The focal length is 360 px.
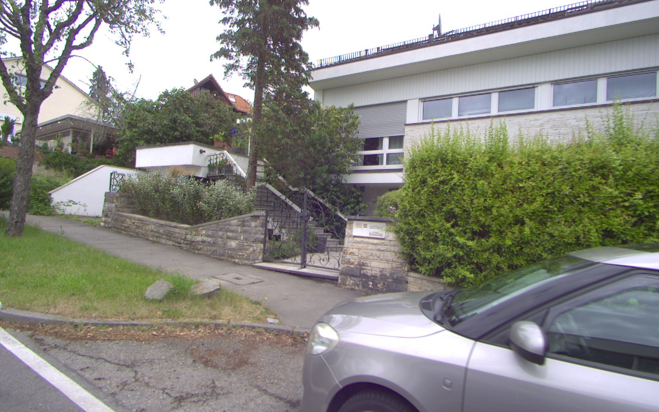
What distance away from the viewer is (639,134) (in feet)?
13.4

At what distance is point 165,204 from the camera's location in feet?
34.4

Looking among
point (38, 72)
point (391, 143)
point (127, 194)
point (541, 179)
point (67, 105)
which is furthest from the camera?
point (67, 105)

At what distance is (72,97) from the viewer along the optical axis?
115 ft

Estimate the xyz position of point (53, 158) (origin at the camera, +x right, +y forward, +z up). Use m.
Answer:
(-17.24, 22.52, 2.85)

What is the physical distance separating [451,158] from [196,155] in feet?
36.7

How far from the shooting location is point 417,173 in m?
5.83

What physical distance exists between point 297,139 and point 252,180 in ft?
6.55

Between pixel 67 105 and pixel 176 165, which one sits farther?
pixel 67 105

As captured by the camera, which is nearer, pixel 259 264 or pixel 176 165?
pixel 259 264

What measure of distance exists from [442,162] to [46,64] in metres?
7.47

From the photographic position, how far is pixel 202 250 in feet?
28.2

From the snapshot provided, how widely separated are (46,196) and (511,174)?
15328mm

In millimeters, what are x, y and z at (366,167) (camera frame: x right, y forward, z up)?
(1330, 12752, 1328)

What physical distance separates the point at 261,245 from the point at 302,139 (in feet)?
10.4

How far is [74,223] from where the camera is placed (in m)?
11.5

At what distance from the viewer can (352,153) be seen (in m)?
12.6

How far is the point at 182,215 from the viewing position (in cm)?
1002

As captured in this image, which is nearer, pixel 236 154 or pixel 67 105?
pixel 236 154

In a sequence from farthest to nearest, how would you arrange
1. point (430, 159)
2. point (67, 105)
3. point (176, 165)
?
point (67, 105) > point (176, 165) > point (430, 159)

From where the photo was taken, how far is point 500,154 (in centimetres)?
505

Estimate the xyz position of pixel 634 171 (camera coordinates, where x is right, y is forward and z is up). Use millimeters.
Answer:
(3476, 4007, 377)

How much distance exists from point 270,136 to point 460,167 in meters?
5.45
